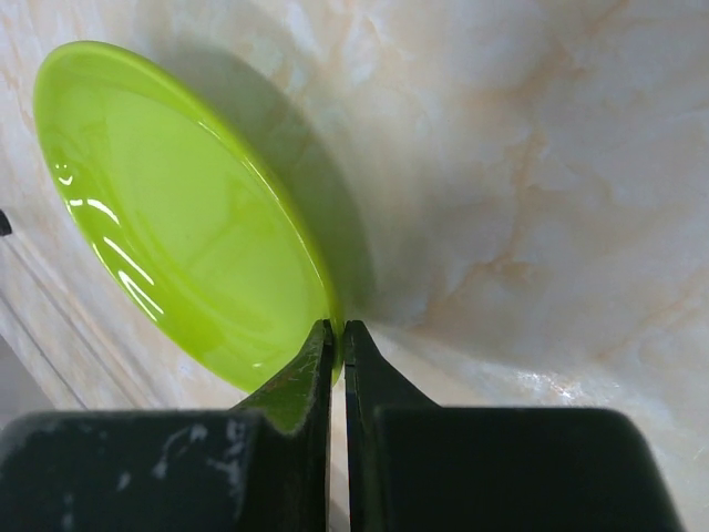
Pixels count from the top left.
<question>How far does the point at x=657, y=42 lie from the point of view of this shot?
1. 1.0 cm
2. 4.0 cm
3. 1.9 cm
4. 8.1 cm</question>
<answer>4</answer>
<question>Tell me the distance from the viewpoint to the point at x=482, y=218.
1. 6.2 cm
2. 11.5 cm</question>
<answer>2</answer>
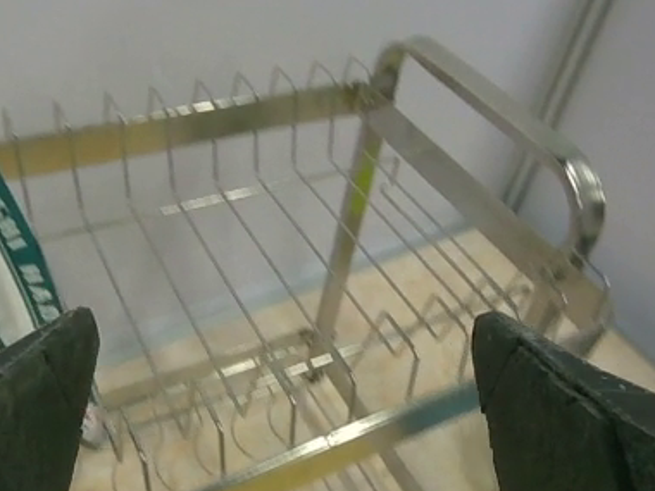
<question>How far does the point at x=128, y=266 lie from the point of view of this shot?
1. 26.4 cm
2. 68.4 cm
3. 42.5 cm</question>
<answer>2</answer>
<question>Tell me the distance from the viewpoint to the point at x=50, y=438.
1. 11.8 cm
2. 25.9 cm
3. 5.4 cm</question>
<answer>1</answer>
